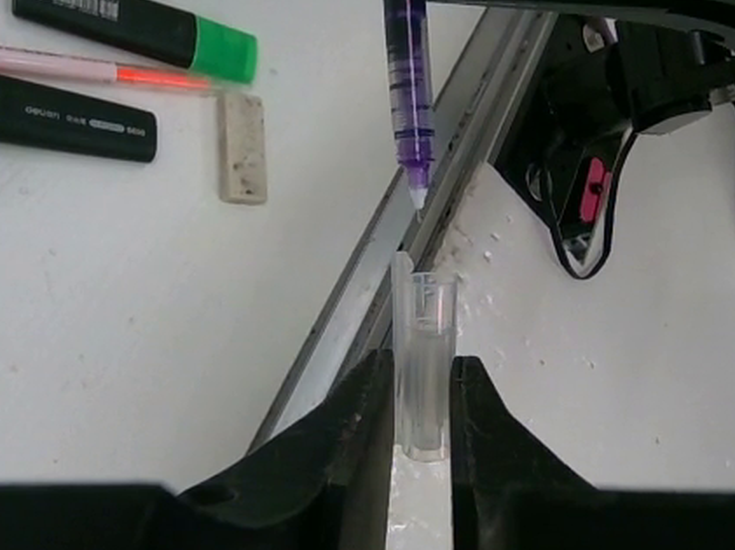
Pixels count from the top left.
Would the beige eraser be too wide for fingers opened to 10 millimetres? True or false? True.
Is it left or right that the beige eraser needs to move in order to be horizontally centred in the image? right
